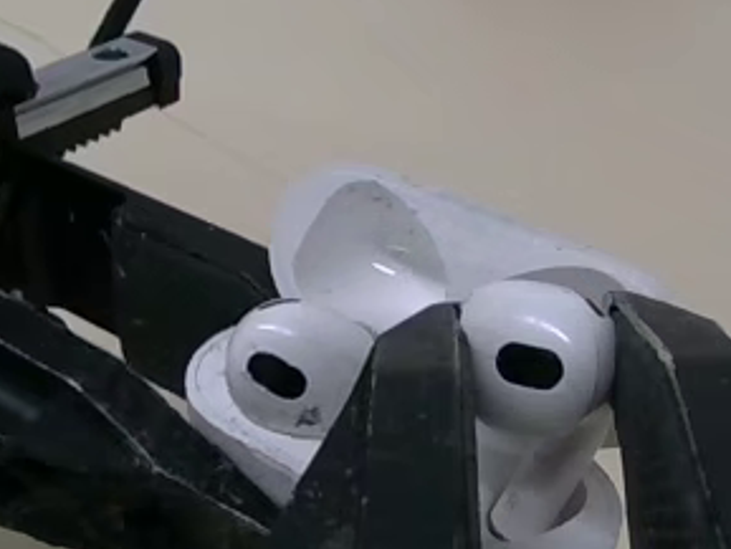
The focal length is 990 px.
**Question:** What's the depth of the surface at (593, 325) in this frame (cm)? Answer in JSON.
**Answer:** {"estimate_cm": 9.1}

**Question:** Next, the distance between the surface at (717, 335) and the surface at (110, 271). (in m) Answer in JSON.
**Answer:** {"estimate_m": 0.100}

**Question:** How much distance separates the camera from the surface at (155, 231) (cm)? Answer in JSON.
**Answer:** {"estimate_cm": 14.5}

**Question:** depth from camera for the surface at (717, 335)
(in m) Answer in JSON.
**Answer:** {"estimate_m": 0.082}

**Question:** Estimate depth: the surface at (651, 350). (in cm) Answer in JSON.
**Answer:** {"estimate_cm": 8.1}

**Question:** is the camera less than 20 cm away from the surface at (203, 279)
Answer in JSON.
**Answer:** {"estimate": true}

